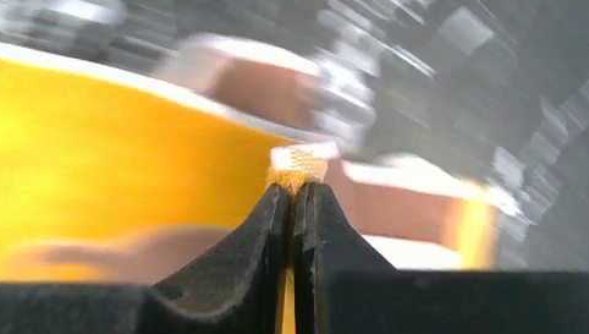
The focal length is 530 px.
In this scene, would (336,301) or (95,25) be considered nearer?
(336,301)

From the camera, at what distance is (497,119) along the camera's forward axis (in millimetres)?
244

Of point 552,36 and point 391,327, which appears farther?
point 552,36

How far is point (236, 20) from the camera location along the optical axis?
243 millimetres

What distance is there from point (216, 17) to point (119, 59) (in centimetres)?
4.8

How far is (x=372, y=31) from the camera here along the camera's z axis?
243 millimetres

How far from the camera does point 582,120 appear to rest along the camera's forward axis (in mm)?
244

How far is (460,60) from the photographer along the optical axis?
0.243 metres

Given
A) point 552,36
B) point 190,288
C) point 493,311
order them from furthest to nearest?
1. point 552,36
2. point 190,288
3. point 493,311

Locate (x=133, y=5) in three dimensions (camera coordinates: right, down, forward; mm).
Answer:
(-73, -74, 243)

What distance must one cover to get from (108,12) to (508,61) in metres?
0.188

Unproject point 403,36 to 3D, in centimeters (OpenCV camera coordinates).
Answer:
(5.1, -6.1, 24.3)

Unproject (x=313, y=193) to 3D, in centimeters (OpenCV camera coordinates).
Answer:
(0.5, 0.6, 13.2)

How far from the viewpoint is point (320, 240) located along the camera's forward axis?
0.099 metres

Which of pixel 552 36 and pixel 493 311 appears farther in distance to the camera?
pixel 552 36

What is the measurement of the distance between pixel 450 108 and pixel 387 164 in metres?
0.040

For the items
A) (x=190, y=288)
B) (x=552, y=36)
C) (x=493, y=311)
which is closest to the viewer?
(x=493, y=311)

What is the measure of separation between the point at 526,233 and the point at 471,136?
0.053 m

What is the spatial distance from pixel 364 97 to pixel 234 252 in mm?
163

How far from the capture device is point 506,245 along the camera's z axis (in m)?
0.247

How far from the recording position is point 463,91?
244 mm

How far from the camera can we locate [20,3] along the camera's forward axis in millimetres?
243

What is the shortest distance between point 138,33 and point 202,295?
0.196 meters
